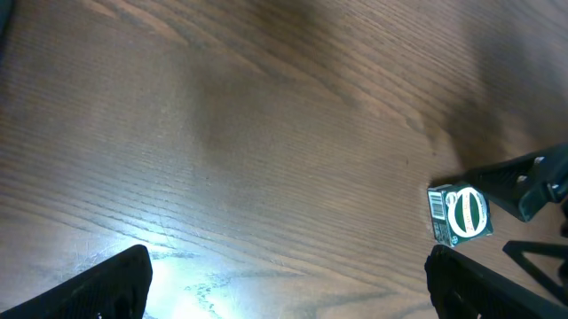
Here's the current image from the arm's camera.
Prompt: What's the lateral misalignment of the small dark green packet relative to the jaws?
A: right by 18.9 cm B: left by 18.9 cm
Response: A

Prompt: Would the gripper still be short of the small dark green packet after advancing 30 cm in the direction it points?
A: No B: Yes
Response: A

